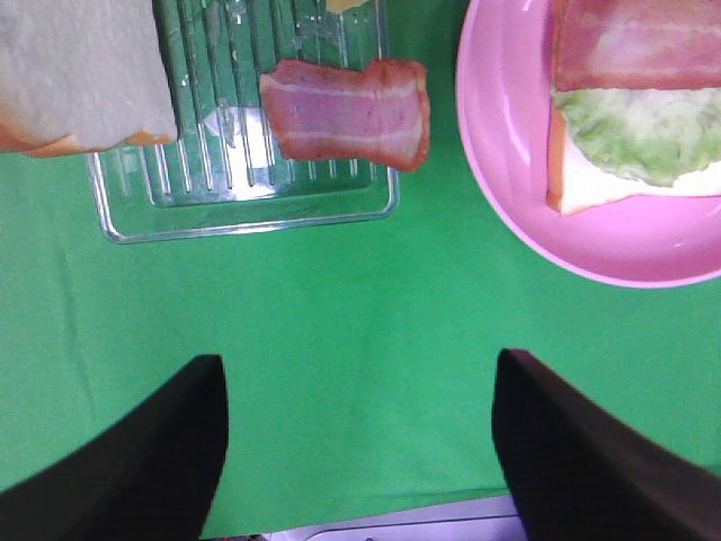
Prompt: which way does the green cloth near (358, 335) move in the image to get to the plate near (642, 241), up or down?
Response: Up.

Prompt: Using the green cloth near (358, 335) as the anchor, say whether the plate near (642, 241) is right or left of it in the image.
Response: Right.

Prompt: Moving the sandwich near (634, 62) toward the green cloth near (358, 335): is that a move to the left or to the right in this view?
Response: Left.

Prompt: If the sandwich near (634, 62) were slid to the plate near (642, 241), which way would it move in the image, down or up?
Response: Down.

Prompt: Would the gripper's fingertips be past the green cloth near (358, 335) after a 9 cm push forward?
Response: Nope.

